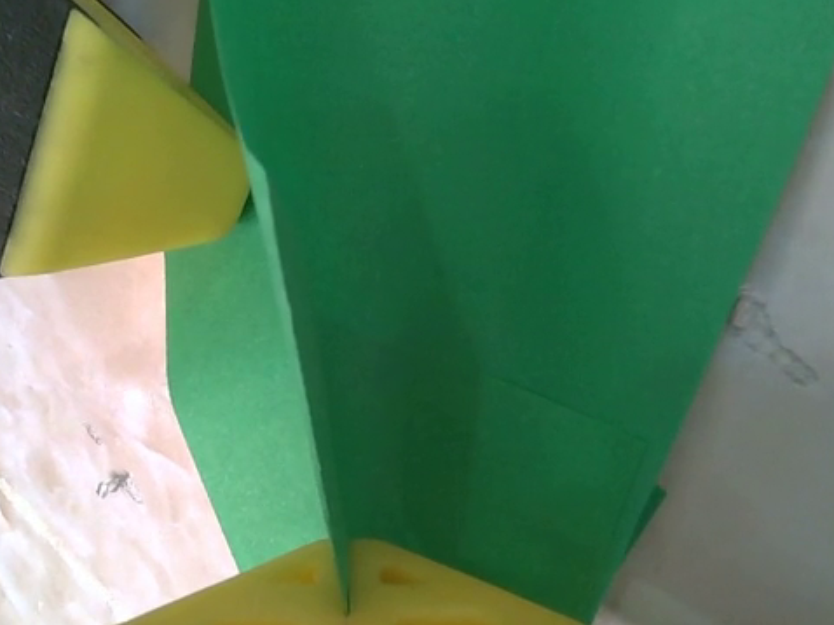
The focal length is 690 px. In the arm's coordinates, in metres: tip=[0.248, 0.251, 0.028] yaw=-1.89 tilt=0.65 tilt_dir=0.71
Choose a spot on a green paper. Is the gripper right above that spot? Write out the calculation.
Green paper: at (524, 107)
Spot straight below the gripper: (404, 533)
Offset right in the image ≈ 0.016 m
Offset up in the image ≈ 0.063 m
Image right, in the arm's axes = (cos(yaw), sin(yaw)) = (cos(-1.89), sin(-1.89)) = (-0.314, -0.949)
Image up, in the arm's axes = (-sin(yaw), cos(yaw)) = (0.949, -0.314)
Move = offset right * image right + offset up * image up = 0.016 * (-0.314, -0.949) + 0.063 * (0.949, -0.314) = (0.055, -0.035) m
Goal = tip + move = (0.248, 0.251) + (0.055, -0.035) = (0.303, 0.216) m
Length of the move = sqrt(0.055^2 + (-0.035)^2) = 0.065 m
Lined up (within 0.02 m)? 0.065 >= 0.02, so no
